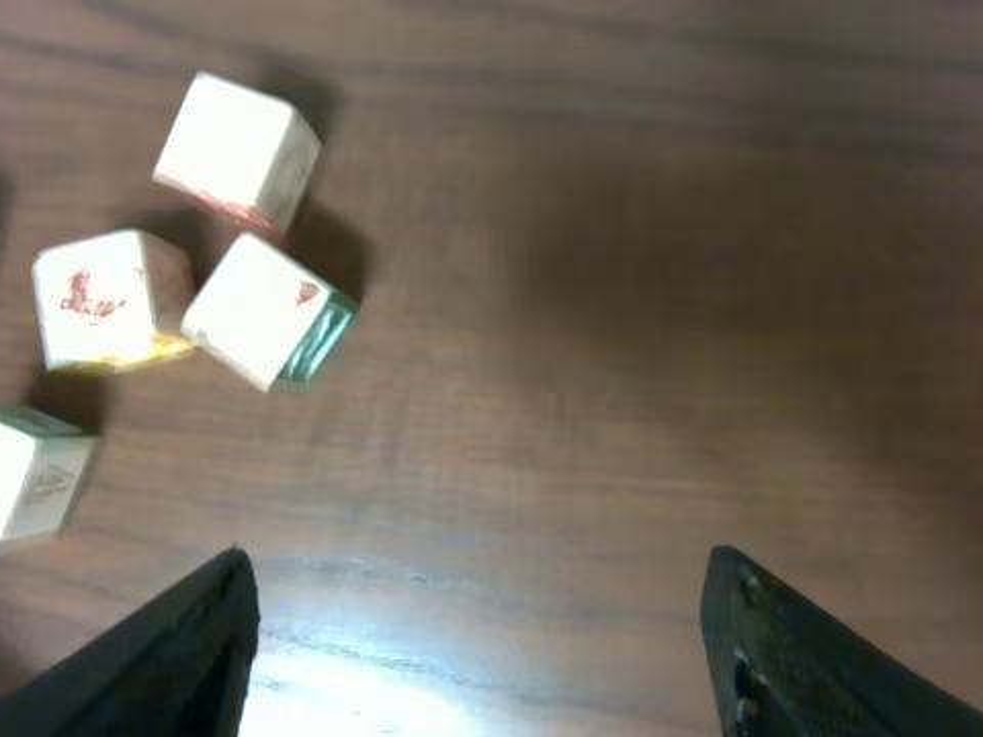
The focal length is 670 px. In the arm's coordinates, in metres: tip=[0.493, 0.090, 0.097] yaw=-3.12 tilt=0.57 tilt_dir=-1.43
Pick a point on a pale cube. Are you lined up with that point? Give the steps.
Pale cube: pixel (5, 457)
Going straight down, the gripper lands at: (495, 530)
Error right in the picture ≈ -0.133 m
Error up in the picture ≈ 0.020 m
Picture right, in the arm's axes = (cos(yaw), sin(yaw)) = (cos(-3.12), sin(-3.12)) = (-1.000, -0.022)
Picture up, in the arm's axes = (-sin(yaw), cos(yaw)) = (0.022, -1.000)
Move = error right × picture right + error up × picture up = -0.133 × (-1.000, -0.022) + 0.020 × (0.022, -1.000) = (0.133, -0.017) m
Goal = tip + move = (0.493, 0.090) + (0.133, -0.017) = (0.626, 0.073) m
Distance to move = √(0.133² + (-0.017)²) = 0.134 m
Lined up (within 0.02 m)? 0.134 ≥ 0.02, so no
